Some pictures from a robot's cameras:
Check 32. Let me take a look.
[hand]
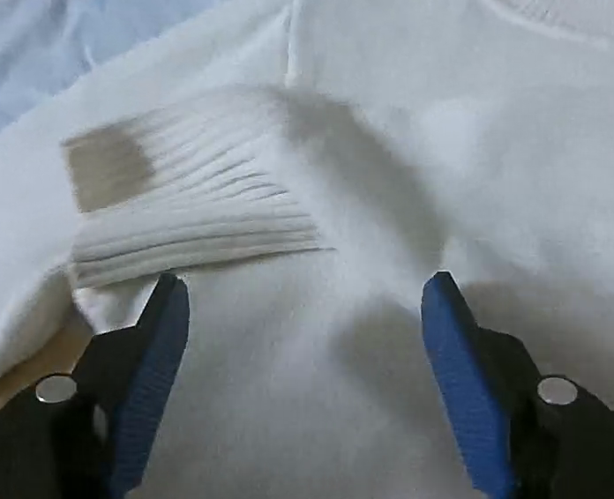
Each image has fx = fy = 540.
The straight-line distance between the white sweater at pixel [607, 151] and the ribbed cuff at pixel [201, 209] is 5.2 in.
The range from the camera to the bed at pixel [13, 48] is 10.7 in.
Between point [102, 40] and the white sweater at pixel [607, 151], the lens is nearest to the white sweater at pixel [607, 151].
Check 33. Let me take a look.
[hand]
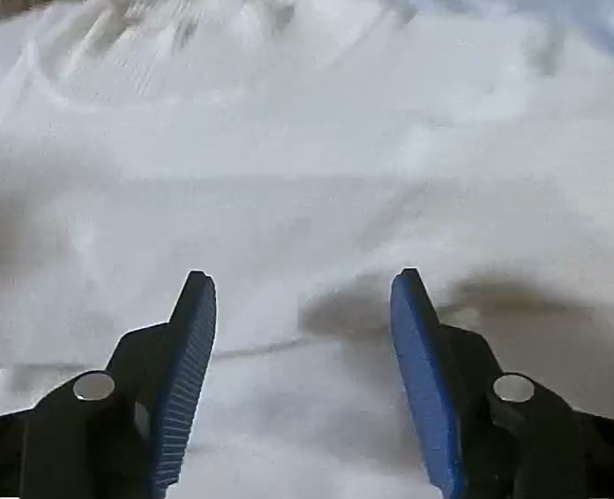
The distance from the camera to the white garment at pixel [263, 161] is 7.6 in.
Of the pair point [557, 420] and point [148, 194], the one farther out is point [148, 194].
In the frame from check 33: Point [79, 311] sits 6.8 in from the camera.
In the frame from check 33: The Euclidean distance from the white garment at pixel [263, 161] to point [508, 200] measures 3.4 in.
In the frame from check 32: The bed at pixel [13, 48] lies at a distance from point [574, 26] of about 11.7 in.
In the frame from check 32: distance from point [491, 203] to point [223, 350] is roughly 3.5 in
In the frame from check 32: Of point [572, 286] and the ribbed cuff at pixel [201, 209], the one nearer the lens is point [572, 286].
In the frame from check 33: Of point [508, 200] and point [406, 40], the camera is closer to point [508, 200].
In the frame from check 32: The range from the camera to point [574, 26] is 7.2 in.
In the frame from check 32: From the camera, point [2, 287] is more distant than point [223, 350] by 1.3 in.
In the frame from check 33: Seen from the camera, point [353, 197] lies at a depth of 7.0 in.
